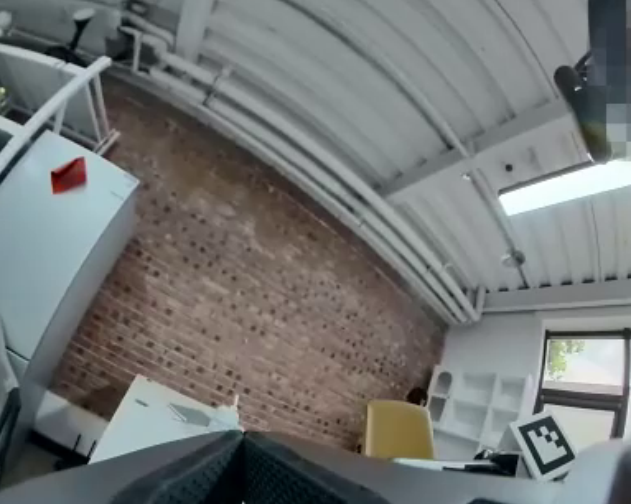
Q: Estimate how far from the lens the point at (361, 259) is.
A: The depth is 8.1 feet.
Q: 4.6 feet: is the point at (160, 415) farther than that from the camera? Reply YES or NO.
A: NO.
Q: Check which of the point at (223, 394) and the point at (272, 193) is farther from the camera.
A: That's the point at (272, 193).
